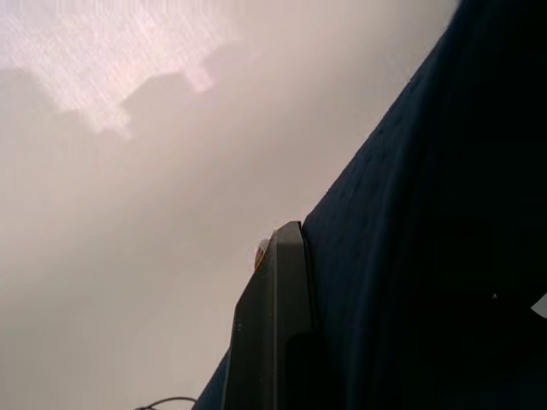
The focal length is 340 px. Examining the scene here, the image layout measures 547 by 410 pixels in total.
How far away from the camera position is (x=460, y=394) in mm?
89

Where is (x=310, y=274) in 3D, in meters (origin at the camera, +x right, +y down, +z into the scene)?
(0.008, 0.014, 0.070)

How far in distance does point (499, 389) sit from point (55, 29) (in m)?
0.365

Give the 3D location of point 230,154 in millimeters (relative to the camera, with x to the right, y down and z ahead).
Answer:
(-47, -57, 366)

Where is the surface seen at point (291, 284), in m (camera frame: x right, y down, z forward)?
(0.004, 0.016, 0.068)

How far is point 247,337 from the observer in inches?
2.44

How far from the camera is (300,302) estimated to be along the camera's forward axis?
6.5cm

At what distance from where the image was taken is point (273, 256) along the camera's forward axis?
0.067 meters

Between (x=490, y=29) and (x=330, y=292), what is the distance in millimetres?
47

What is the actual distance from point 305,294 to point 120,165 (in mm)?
325

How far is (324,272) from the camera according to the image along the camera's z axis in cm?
6.3

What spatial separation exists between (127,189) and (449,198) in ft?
1.118

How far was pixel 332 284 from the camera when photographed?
0.058m

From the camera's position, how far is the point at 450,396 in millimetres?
88

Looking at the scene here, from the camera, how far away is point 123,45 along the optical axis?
0.295m

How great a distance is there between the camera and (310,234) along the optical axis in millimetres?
78
